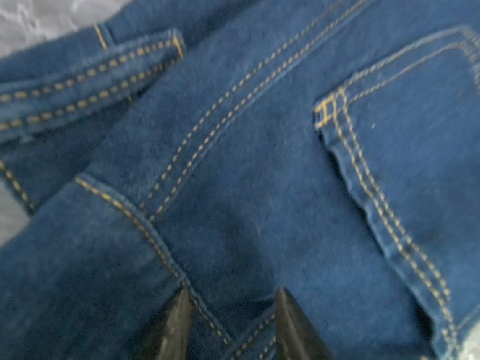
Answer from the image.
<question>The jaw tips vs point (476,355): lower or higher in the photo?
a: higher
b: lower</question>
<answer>a: higher</answer>
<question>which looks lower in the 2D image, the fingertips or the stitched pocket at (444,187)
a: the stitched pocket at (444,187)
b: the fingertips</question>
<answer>b: the fingertips</answer>
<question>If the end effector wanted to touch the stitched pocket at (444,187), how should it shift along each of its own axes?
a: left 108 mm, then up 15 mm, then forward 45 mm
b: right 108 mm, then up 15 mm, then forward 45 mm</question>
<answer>b: right 108 mm, then up 15 mm, then forward 45 mm</answer>
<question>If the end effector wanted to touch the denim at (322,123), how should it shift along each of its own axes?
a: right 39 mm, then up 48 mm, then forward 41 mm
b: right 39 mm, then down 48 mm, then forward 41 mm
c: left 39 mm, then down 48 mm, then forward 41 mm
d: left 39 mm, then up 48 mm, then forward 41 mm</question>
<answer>a: right 39 mm, then up 48 mm, then forward 41 mm</answer>
